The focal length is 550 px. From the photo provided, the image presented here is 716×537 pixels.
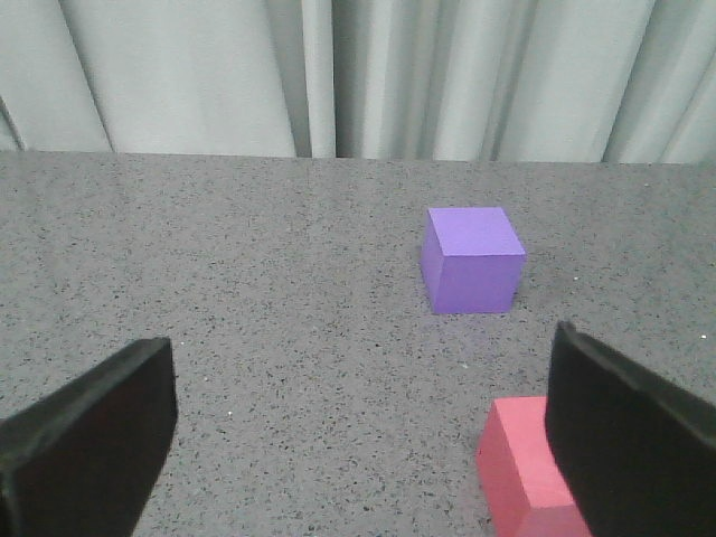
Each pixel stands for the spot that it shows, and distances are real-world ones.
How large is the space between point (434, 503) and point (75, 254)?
34.6cm

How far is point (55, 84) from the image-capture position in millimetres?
538

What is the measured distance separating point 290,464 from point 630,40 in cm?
50.2

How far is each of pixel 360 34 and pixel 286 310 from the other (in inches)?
12.06

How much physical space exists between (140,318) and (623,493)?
0.39m

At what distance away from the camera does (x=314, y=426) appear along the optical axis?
34.5 cm

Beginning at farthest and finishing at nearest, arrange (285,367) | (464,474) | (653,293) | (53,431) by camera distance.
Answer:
1. (653,293)
2. (285,367)
3. (464,474)
4. (53,431)

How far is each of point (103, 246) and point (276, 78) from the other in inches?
9.33

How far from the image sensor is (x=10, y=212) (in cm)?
50.2

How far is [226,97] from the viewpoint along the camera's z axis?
56.4 centimetres

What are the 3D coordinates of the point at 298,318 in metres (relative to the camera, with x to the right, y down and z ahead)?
(-0.046, 0.057, 0.417)

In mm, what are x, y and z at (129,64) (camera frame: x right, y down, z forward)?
(-227, -177, 546)

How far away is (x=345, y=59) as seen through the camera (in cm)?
58.3

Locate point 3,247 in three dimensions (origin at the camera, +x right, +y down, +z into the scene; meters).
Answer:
(-0.297, 0.003, 0.463)

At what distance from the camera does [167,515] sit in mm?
299

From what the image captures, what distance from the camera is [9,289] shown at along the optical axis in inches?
16.78

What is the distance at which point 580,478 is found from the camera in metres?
0.09

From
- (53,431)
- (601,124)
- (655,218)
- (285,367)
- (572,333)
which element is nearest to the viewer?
(53,431)

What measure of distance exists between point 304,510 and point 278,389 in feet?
0.27

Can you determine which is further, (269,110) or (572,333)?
(269,110)

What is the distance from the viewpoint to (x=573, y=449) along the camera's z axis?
9.2 cm

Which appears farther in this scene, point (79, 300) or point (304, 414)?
point (79, 300)
